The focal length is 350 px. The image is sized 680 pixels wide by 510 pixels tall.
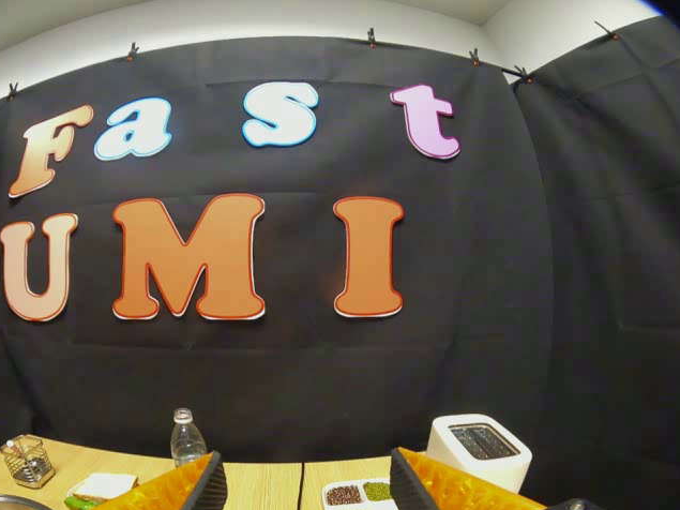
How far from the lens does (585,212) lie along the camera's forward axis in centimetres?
74.8

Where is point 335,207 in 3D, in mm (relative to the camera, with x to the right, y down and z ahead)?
(-8, -118, 735)

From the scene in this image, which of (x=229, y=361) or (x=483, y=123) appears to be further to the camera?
(x=483, y=123)

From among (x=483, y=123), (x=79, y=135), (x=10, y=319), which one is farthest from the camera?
(x=483, y=123)

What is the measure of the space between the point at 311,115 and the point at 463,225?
0.47 metres

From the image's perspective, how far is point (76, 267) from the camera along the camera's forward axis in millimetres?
604

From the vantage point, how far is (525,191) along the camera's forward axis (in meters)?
0.84

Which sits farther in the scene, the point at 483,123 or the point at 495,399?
the point at 483,123

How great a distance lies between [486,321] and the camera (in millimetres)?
752

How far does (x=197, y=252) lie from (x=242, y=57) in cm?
64.5

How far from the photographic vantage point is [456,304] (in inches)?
29.36

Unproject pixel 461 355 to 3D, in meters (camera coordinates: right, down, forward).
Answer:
(0.288, 0.252, 0.729)

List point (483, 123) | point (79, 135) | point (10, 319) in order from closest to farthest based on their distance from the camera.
1. point (10, 319)
2. point (79, 135)
3. point (483, 123)

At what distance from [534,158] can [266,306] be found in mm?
903

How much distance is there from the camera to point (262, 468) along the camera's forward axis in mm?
553

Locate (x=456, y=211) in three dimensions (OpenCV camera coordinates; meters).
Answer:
(0.280, -0.125, 0.785)

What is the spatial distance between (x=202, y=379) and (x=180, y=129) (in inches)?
26.08

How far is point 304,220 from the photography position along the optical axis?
719 mm

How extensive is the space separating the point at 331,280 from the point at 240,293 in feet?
0.62

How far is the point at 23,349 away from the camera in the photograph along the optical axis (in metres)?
0.53

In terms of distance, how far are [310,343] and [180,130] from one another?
640mm

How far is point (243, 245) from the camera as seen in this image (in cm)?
68.8

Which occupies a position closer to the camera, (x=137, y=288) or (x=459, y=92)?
(x=137, y=288)
